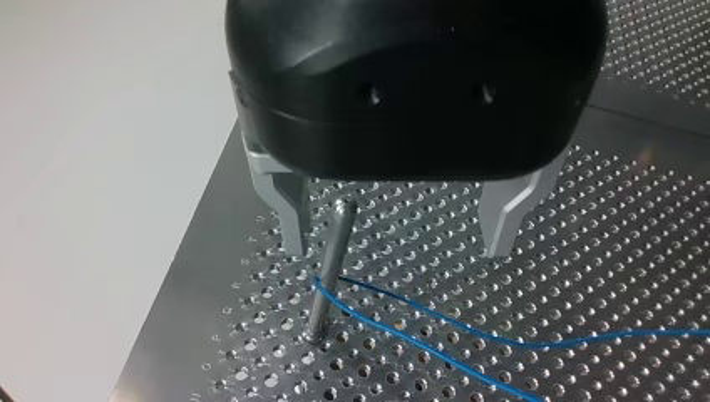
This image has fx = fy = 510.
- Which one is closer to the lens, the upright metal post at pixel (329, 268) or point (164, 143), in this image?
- Pretty sure it's the upright metal post at pixel (329, 268).
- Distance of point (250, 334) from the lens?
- 13.8 in, roughly.
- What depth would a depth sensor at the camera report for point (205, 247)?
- The depth is 15.0 in.
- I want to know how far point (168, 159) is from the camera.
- 16.8 in, roughly.
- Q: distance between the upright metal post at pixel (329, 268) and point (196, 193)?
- Somewhere around 7.3 in.
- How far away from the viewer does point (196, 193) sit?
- Looks like 16.1 in.
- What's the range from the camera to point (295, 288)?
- It's 14.8 in away.
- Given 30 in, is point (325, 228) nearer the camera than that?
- Yes
